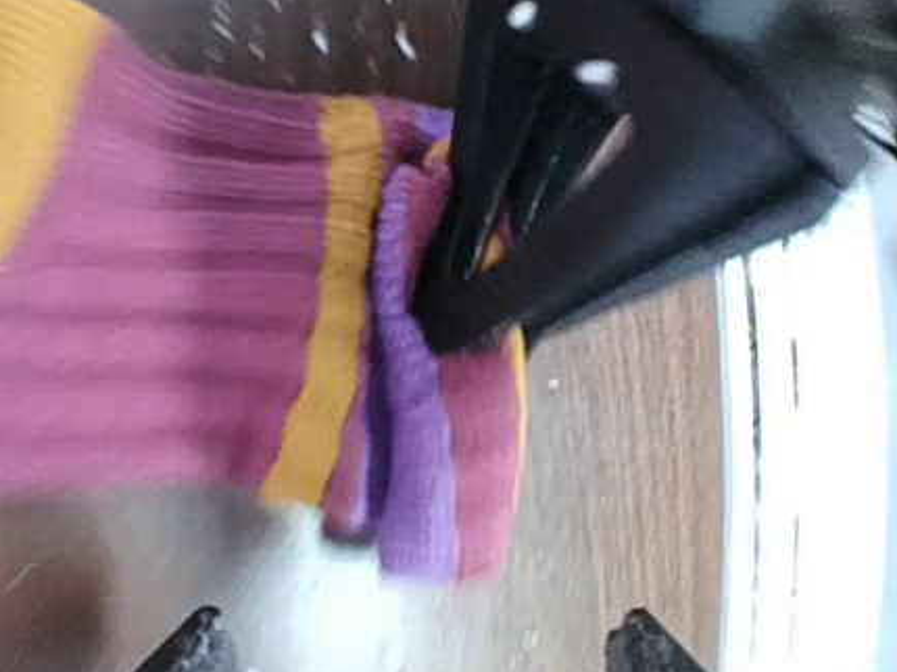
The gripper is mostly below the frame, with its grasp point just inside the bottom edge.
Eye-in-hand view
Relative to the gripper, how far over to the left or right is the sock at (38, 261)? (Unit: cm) Left: 6.5 centimeters.
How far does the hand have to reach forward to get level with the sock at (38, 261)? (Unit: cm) 3.5 centimeters.
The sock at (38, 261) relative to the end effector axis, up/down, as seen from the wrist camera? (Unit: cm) Up: 4.6 centimeters.
